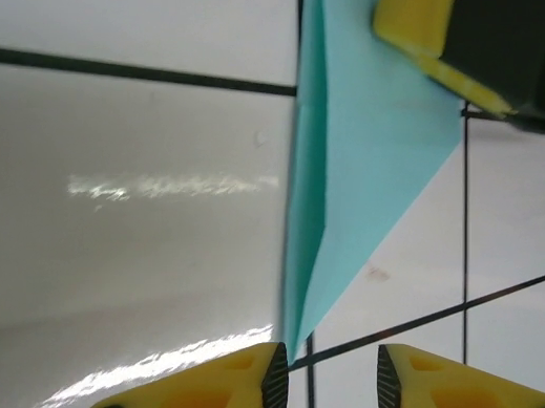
> sideways + vertical offset from gripper axis to the paper near <378, 125>
Answer in millimeters.
20 mm to the right, 27 mm up.
